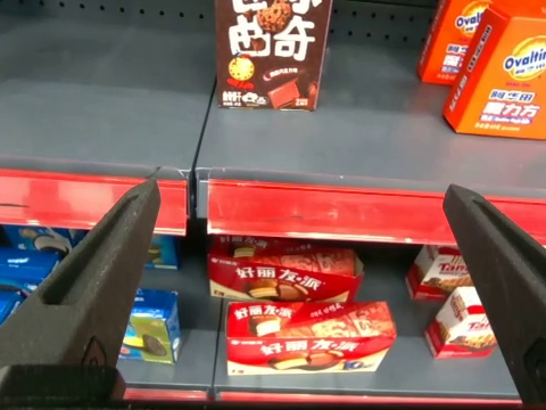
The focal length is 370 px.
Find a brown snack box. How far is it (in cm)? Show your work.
Pixel: (271, 30)
Edges: (217, 55), (323, 55)
Size in the image = 323 − 217 = 106 px
Physical size ≈ 8.0 cm
Distance from the camera = focal length × physical size ÷ size in the image = 370 × 8.0 ÷ 106 = 27.9 cm
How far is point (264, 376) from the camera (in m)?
0.523
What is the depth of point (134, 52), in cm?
37.9
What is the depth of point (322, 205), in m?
0.251
